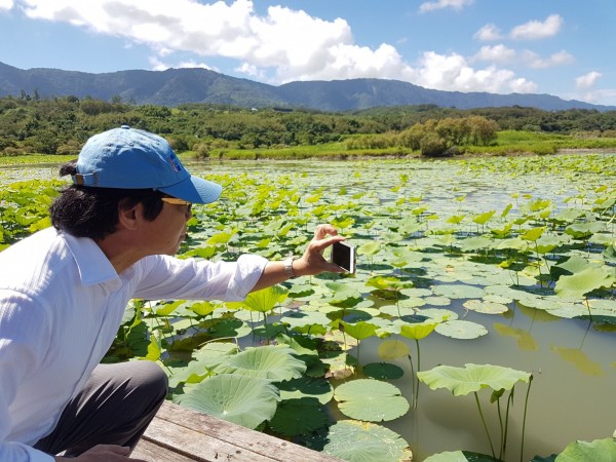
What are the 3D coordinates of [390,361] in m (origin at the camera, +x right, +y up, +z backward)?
(0.45, -0.71, -2.44)

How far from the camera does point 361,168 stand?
18.6 meters

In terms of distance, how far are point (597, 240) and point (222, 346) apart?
11.4 ft

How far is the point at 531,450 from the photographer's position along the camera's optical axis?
1.72 metres

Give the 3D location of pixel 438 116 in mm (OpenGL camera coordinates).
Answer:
(19903, 17405, -68875)

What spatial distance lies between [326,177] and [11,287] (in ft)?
45.3

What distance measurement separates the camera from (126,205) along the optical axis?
1.06m

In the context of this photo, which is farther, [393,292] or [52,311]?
[393,292]

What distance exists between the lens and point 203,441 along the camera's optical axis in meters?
1.41

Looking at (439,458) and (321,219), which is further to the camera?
(321,219)

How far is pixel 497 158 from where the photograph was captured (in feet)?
73.2

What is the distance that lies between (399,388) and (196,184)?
1.46 metres

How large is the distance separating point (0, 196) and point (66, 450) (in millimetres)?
8589

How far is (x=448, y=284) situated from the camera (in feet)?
11.5

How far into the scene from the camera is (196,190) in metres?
1.19

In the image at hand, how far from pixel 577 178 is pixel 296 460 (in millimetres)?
12505

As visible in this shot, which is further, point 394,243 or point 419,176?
point 419,176

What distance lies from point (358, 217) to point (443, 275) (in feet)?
9.61

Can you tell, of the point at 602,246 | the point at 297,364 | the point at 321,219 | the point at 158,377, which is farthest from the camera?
the point at 321,219

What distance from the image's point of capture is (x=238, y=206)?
7797 mm

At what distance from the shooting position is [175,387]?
2096mm

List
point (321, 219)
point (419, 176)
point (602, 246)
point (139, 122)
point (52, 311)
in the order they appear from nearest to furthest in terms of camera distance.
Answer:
point (52, 311) < point (602, 246) < point (321, 219) < point (419, 176) < point (139, 122)

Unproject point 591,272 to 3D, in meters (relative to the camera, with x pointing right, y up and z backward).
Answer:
(1.68, -0.25, -2.67)
